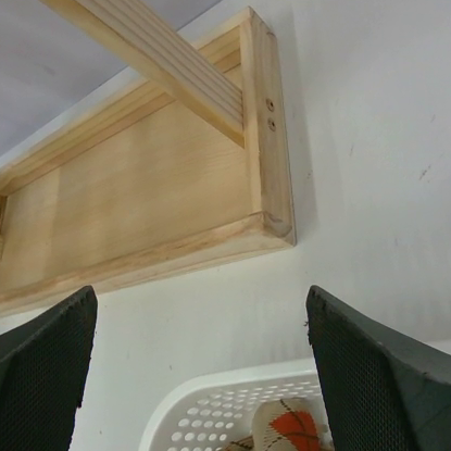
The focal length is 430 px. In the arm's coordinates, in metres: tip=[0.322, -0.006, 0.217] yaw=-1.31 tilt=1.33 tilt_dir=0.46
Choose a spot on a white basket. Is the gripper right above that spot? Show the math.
White basket: pixel (205, 414)
Spot straight below the gripper: (384, 352)
Gap right in the image ≈ -0.121 m
Gap up in the image ≈ -0.040 m
Image right, in the arm's axes = (cos(yaw), sin(yaw)) = (cos(-1.31), sin(-1.31)) = (0.258, -0.966)
Image up, in the arm's axes = (-sin(yaw), cos(yaw)) = (0.966, 0.258)
Move = gap right × image right + gap up × image up = -0.121 × (0.258, -0.966) + (-0.040) × (0.966, 0.258) = (-0.070, 0.107) m
Goal = tip + move = (0.322, -0.006) + (-0.070, 0.107) = (0.252, 0.101) m
Distance to move = √((-0.070)² + 0.107²) = 0.128 m
Lined up (within 0.02 m)? 0.128 ≥ 0.02, so no
